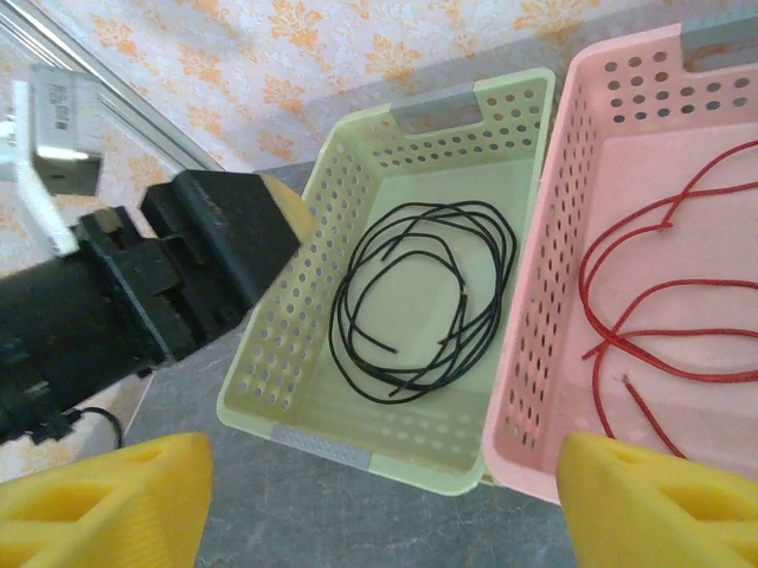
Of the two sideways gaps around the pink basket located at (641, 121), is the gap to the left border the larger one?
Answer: yes
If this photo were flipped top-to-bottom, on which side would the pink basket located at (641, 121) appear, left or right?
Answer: right
